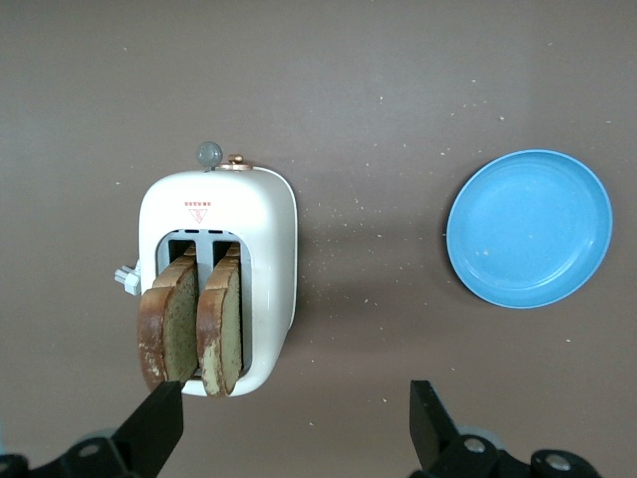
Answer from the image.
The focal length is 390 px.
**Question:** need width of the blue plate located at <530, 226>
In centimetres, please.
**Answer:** Around 19.7cm, I'd say.

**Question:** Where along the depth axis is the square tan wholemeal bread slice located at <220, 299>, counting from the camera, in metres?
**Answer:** About 0.300m from the camera.

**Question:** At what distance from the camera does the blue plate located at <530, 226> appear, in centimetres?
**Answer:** The blue plate located at <530, 226> sits about 48.8cm away.

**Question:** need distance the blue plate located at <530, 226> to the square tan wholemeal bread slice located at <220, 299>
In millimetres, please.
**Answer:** That's roughly 397mm.

